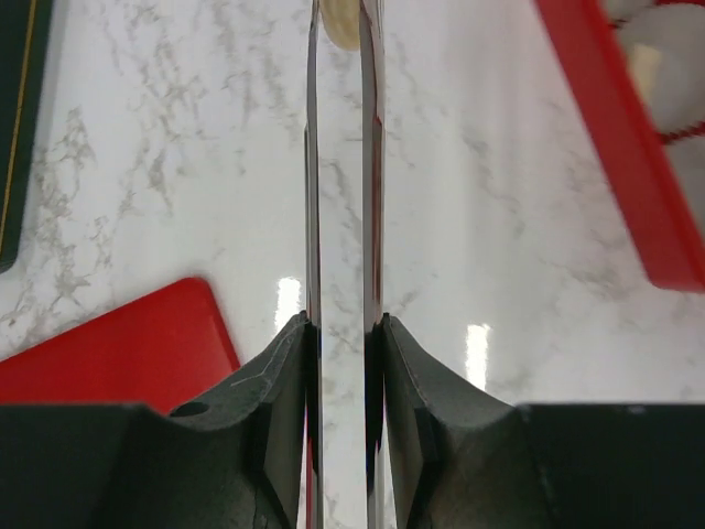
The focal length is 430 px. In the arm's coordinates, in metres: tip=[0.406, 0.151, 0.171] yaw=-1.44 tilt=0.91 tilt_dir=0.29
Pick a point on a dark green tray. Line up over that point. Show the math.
Dark green tray: at (25, 19)
Going straight down, the gripper lands at: (391, 300)
Error right in the image ≈ -0.302 m
Error up in the image ≈ 0.232 m
Image right, in the arm's axes = (cos(yaw), sin(yaw)) = (cos(-1.44), sin(-1.44)) = (0.130, -0.991)
Image up, in the arm's axes = (-sin(yaw), cos(yaw)) = (0.991, 0.130)
Move = error right · image right + error up · image up = -0.302 · (0.130, -0.991) + 0.232 · (0.991, 0.130) = (0.191, 0.329) m
New position = tip + move = (0.406, 0.151) + (0.191, 0.329) = (0.597, 0.480) m
Length of the move = √(0.191² + 0.329²) = 0.380 m
Lined up before the move (within 0.02 m)? 0.380 ≥ 0.02, so no
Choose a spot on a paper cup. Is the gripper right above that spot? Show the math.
Paper cup: at (662, 41)
Going straight down, the gripper lands at: (391, 300)
Error right in the image ≈ 0.165 m
Error up in the image ≈ 0.155 m
Image right, in the arm's axes = (cos(yaw), sin(yaw)) = (cos(-1.44), sin(-1.44)) = (0.130, -0.991)
Image up, in the arm's axes = (-sin(yaw), cos(yaw)) = (0.991, 0.130)
Move = error right · image right + error up · image up = 0.165 · (0.130, -0.991) + 0.155 · (0.991, 0.130) = (0.175, -0.143) m
New position = tip + move = (0.406, 0.151) + (0.175, -0.143) = (0.581, 0.008) m
Length of the move = √(0.175² + (-0.143)²) = 0.226 m
Lined up (within 0.02 m)? 0.226 ≥ 0.02, so no
